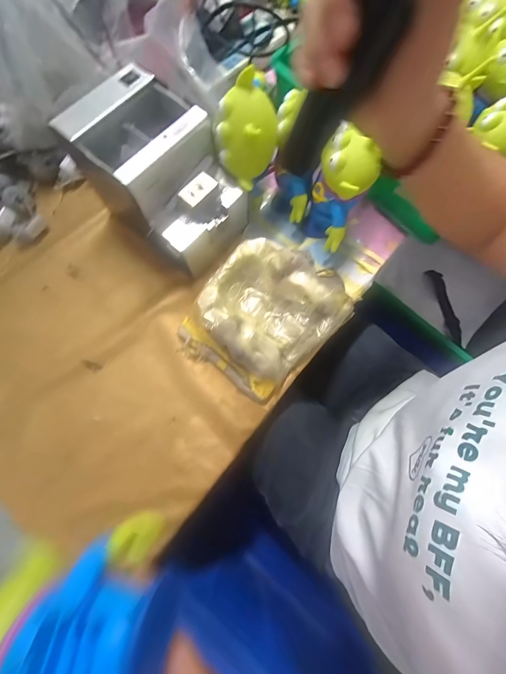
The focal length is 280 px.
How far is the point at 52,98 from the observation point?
419mm

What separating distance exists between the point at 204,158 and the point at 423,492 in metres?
0.405

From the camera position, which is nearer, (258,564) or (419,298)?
(258,564)

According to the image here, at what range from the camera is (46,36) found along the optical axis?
38.7cm

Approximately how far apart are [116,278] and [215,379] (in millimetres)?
216

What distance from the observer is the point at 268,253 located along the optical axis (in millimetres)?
374

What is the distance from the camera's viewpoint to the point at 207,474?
0.344 m

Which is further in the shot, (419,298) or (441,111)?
(419,298)

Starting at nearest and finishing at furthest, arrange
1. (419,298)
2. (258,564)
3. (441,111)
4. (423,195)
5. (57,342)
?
1. (441,111)
2. (423,195)
3. (57,342)
4. (258,564)
5. (419,298)

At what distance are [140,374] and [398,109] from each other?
37.2 centimetres

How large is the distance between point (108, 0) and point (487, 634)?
74.1 cm

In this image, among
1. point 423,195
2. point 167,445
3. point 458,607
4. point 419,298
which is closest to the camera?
point 458,607

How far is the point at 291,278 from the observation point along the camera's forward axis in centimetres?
36.3

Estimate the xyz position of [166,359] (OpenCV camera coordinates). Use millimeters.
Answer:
(-117, 30, 380)

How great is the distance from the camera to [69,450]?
35.1 centimetres

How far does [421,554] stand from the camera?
0.185 meters

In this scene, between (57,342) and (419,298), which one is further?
(419,298)

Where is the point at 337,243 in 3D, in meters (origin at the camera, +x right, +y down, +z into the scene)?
(0.115, -0.127, 0.380)

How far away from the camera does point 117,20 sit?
406 mm

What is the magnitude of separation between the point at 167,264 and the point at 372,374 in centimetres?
37.0

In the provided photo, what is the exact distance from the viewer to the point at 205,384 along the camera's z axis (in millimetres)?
375

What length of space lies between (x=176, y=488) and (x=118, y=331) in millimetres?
219

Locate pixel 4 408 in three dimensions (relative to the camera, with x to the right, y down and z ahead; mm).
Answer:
(-327, 95, 369)
